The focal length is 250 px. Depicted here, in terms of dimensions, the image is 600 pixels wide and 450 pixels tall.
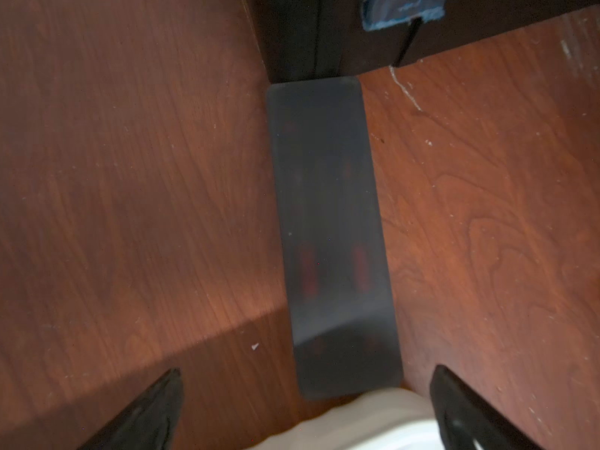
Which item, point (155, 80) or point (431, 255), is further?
point (155, 80)

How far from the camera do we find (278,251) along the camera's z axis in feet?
0.623

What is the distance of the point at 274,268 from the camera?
188 millimetres

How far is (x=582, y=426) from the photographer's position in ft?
0.560

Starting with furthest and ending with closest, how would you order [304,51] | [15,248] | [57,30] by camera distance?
1. [57,30]
2. [15,248]
3. [304,51]

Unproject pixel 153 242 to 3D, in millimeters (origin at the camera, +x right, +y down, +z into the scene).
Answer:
(-109, 13, 193)

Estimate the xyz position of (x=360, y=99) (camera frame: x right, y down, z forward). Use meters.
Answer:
(0.043, -0.083, 0.180)

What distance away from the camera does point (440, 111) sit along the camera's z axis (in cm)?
20.0

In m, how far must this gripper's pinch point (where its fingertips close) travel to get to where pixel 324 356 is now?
0.073

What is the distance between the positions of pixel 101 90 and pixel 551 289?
377 mm

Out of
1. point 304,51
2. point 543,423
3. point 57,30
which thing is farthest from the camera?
point 57,30

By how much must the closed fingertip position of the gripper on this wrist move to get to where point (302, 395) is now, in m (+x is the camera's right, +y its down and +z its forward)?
(-0.002, 0.048, 0.063)

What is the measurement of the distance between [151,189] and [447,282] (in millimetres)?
233

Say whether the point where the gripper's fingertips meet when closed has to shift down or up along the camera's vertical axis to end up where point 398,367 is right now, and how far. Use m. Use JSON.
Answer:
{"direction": "down", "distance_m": 0.032}

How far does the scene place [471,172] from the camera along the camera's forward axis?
0.637 ft

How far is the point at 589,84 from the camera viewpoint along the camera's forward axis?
0.200 meters

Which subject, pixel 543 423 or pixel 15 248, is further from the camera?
pixel 15 248

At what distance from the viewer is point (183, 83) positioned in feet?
0.682

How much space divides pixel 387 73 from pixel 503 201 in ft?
0.430

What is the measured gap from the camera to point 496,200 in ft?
0.627

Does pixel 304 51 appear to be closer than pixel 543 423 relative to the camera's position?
Yes

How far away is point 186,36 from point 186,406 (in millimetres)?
265

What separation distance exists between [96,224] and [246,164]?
120 mm

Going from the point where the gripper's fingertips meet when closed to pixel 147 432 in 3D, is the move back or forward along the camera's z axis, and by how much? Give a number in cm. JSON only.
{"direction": "back", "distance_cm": 2.1}

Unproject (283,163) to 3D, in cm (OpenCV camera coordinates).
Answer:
(-1.1, -4.0, 17.7)

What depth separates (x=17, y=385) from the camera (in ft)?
0.596

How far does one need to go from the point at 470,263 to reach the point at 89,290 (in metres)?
0.284
